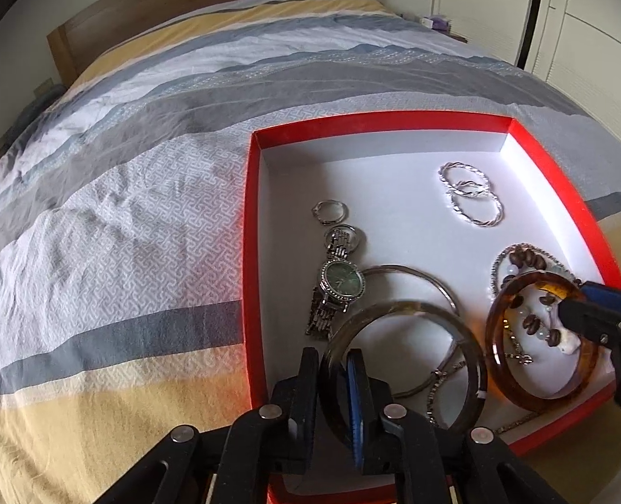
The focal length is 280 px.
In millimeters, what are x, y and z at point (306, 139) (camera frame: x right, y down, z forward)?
(-4, -77, 182)

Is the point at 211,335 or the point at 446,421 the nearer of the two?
the point at 446,421

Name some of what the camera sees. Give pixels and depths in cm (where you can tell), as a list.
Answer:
- thin silver bangle (435,281)
- small ring (329,212)
- striped bedspread (118,200): 19.9 cm
- silver wristwatch (341,281): 13.4 cm
- red tray (251,227): 13.3 cm
- dark brown bangle (405,311)

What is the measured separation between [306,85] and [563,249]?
0.985 feet

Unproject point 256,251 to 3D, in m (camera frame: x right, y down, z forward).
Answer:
(-0.025, 0.000, 0.130)

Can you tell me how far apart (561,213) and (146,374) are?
271 millimetres

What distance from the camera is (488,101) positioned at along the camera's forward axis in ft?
0.876

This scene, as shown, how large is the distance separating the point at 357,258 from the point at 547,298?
11.9 cm

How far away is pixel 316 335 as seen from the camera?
0.129m

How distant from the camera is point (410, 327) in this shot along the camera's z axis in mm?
126

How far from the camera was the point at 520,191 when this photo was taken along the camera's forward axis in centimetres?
17.3

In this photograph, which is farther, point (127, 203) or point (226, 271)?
point (127, 203)

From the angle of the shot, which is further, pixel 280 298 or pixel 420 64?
pixel 420 64

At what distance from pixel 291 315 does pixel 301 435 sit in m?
0.071

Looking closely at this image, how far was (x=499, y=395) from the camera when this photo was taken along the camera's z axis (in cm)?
10.1

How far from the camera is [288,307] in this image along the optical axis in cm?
13.7

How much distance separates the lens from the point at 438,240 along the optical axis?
0.154 m

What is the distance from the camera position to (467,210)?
16.5 centimetres
